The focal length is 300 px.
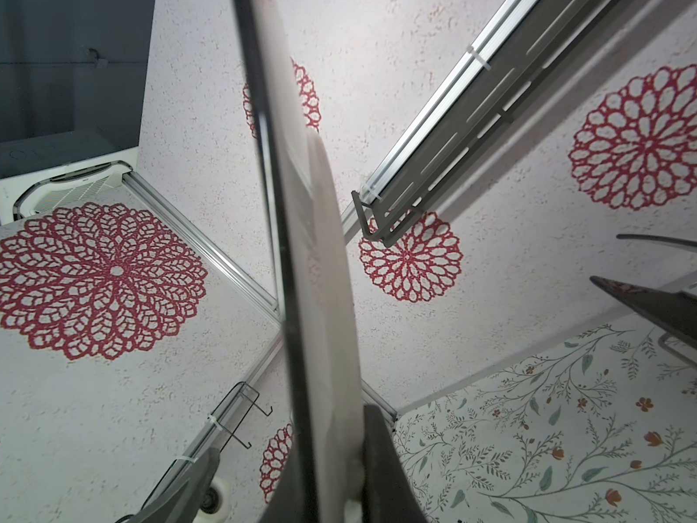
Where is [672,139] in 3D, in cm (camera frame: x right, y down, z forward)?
(42.1, -14.9, 38.7)

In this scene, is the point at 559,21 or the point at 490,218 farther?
the point at 490,218

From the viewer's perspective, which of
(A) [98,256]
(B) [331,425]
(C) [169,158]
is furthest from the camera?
(C) [169,158]

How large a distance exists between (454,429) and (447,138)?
0.505 m

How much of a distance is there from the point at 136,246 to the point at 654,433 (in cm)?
95.1

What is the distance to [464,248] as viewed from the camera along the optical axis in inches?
21.89

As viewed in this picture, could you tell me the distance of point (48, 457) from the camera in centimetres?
45.6

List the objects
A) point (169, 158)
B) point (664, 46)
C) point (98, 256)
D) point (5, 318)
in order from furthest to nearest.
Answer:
point (169, 158) > point (98, 256) > point (5, 318) > point (664, 46)

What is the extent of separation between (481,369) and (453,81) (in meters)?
0.541

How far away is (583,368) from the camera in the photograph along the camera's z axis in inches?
17.88

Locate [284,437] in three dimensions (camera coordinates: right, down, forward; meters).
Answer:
(-0.144, 0.372, 0.672)

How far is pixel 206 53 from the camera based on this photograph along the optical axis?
53.7 cm

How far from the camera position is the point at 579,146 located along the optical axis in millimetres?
425

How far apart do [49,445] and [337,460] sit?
653mm

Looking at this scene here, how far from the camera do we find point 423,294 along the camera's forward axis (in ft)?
2.082

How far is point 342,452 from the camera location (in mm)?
72

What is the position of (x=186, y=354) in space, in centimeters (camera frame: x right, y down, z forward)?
(-35.5, 18.9, 64.4)

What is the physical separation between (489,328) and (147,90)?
868mm

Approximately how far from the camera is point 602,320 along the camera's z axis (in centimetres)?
49.8

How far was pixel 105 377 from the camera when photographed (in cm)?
54.5

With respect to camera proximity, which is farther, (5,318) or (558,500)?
(5,318)

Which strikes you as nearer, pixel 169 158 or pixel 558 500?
pixel 558 500

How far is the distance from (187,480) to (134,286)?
0.639 m
